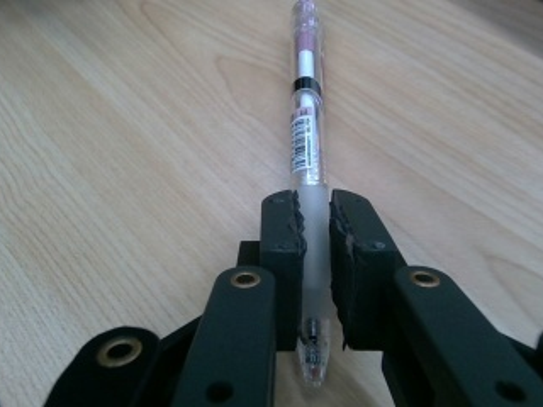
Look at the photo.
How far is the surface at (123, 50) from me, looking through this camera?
Approx. 6.6 inches.

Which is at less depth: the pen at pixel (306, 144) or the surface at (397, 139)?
The pen at pixel (306, 144).

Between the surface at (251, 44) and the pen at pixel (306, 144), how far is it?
Approx. 3.2 inches.

